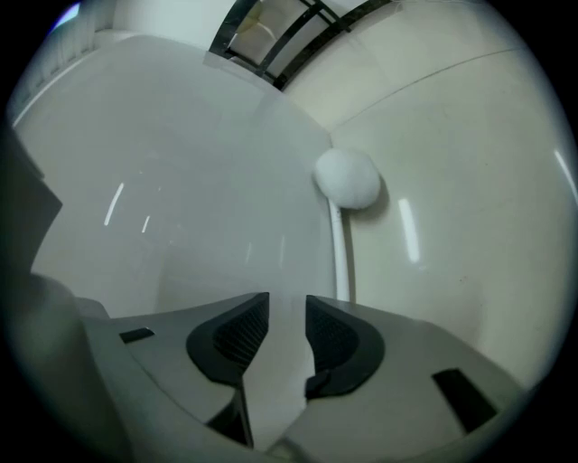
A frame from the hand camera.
The estimated depth of point <327, 203> from the camera is 0.258 m.
From point <327, 203> to the thin white handle located at <341, 258> it is 0.106 m.
From the lens, the thin white handle located at <341, 258> is about 0.221 m away.
Looking at point <356, 197> and point <318, 224>, the camera sits closer to point <356, 197>.
The 3D distance between point <356, 197> and point <363, 191> comes to 0.015 m.
The z-distance from the camera to point <403, 255> is 0.164 m.
In camera coordinates, point <399, 174> has a depth of 0.184 m.
The distance from the camera to point <363, 191> is 0.188 m.
